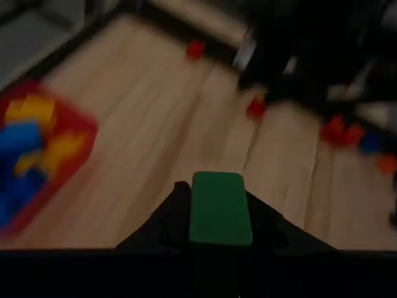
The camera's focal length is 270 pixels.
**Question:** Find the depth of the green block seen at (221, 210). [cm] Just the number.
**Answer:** 7.6

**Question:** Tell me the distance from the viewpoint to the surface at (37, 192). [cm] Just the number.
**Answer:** 29.8

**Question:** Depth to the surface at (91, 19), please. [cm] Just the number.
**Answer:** 55.7

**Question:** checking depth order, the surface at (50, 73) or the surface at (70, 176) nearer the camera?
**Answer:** surface at (70, 176)

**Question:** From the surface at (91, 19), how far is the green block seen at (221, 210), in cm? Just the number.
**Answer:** 61.0

